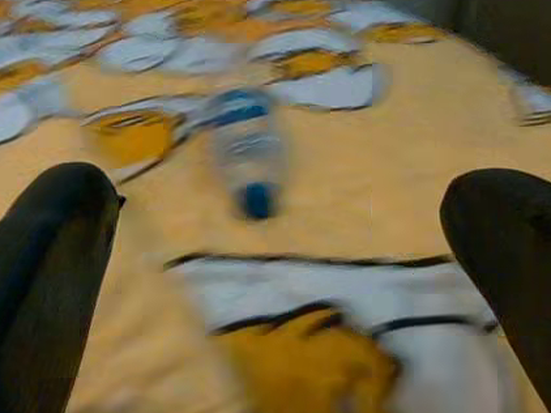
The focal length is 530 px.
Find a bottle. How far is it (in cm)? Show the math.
Position in the image: (244, 137)
Opposite edges: (216, 160), (280, 147)
Size in pixels = sqrt((280 - 216)**2 + (160 - 147)**2) = 65 px
True size ~ 5.2 cm
Depth = focal length * true size / size in pixels = 530 * 5.2 / 65 = 42.4 cm
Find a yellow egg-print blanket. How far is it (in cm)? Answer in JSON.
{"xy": [42, 59], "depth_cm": 65.2}
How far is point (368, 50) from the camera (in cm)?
65.6
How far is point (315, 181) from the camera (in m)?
0.41
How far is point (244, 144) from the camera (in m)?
0.42
